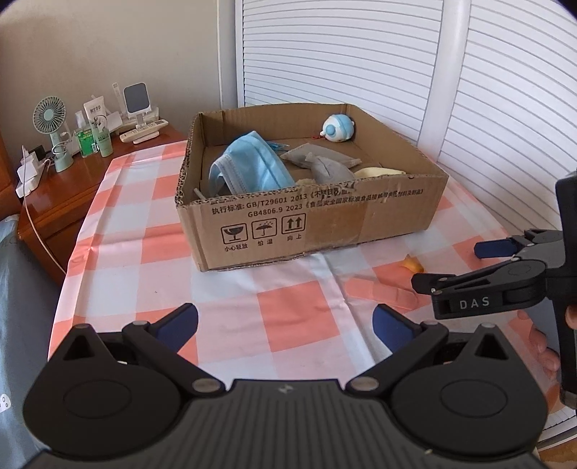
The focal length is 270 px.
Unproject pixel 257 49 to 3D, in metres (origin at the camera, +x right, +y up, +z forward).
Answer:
(-0.090, 0.646, 0.730)

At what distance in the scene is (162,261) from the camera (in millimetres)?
248

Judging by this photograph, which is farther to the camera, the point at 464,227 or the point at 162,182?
the point at 162,182

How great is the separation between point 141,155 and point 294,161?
280 mm

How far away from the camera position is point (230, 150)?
0.689ft

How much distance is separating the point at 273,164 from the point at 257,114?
0.641ft

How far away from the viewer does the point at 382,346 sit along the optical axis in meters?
0.188

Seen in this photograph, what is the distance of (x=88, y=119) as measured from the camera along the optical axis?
18.31 inches

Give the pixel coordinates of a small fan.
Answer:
(51, 133)

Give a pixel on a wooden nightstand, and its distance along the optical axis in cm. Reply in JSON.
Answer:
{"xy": [69, 187], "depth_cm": 45.5}

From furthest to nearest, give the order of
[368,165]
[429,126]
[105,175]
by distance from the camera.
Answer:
[429,126], [105,175], [368,165]

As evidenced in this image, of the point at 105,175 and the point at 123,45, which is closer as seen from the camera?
the point at 105,175

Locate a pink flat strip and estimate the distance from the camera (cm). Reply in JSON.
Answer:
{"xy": [389, 294], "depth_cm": 22.4}

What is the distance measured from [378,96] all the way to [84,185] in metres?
0.678

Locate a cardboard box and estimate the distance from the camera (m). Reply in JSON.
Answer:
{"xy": [324, 220], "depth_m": 0.226}

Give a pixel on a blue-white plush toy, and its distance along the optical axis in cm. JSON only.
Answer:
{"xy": [337, 129], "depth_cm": 38.3}

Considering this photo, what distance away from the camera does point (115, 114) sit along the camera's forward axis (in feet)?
2.100

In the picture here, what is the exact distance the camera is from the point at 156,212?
300mm

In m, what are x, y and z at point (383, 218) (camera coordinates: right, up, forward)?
(0.094, 0.023, 0.242)

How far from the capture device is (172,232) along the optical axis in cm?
27.6

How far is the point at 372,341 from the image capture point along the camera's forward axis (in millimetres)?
192

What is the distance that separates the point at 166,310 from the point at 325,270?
0.483ft
